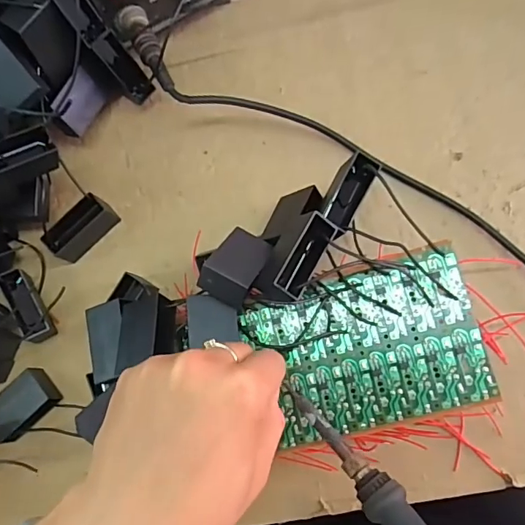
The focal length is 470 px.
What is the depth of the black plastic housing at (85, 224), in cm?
33.5
